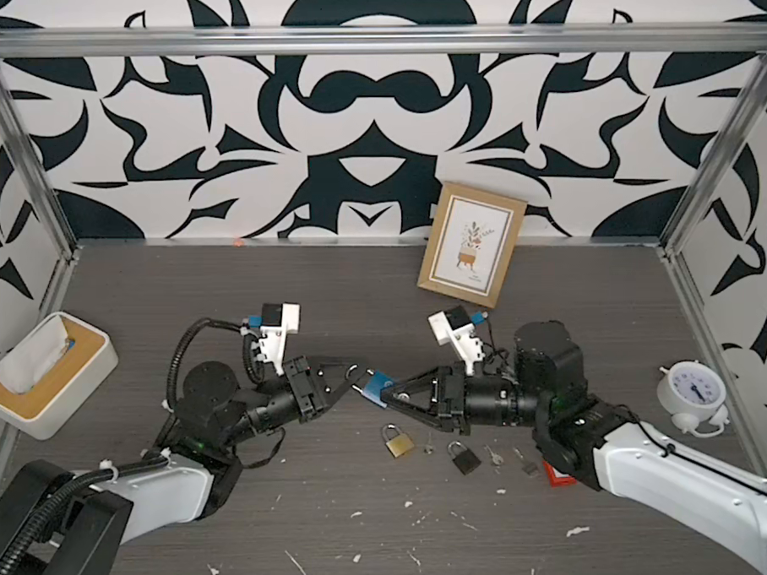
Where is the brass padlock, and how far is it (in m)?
(400, 445), 0.975 m
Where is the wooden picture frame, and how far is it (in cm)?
(472, 240), 111.7 cm
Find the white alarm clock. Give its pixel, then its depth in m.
(693, 394), 1.001 m
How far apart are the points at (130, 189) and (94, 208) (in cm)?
10.4
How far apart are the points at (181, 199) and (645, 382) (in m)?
0.88
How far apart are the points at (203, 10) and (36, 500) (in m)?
0.74
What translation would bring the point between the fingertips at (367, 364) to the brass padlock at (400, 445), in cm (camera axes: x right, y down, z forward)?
5.8, 14.0, 19.5
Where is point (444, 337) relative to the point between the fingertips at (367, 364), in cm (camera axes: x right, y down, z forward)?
9.2, -3.3, -1.1
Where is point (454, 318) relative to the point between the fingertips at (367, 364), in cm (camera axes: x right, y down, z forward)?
10.4, -5.6, -0.3
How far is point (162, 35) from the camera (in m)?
0.96
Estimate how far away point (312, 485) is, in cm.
93.5
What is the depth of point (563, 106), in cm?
106.6
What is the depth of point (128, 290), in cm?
120.4
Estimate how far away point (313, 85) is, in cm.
103.5
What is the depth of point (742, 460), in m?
0.97
